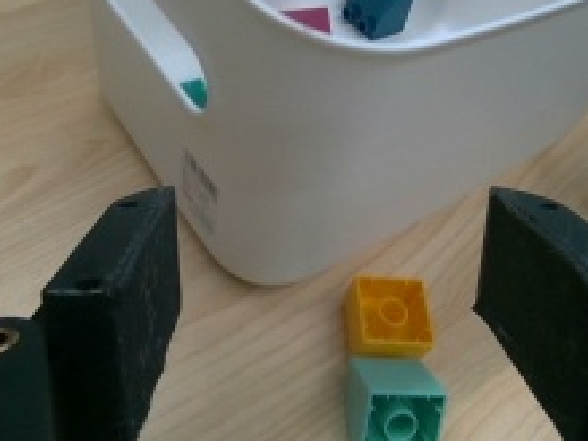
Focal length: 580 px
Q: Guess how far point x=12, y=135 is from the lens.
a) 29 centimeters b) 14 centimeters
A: a) 29 centimeters
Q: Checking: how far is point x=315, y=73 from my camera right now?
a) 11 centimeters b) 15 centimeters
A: b) 15 centimeters
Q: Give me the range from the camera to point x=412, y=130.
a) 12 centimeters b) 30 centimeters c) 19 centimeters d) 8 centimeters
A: c) 19 centimeters
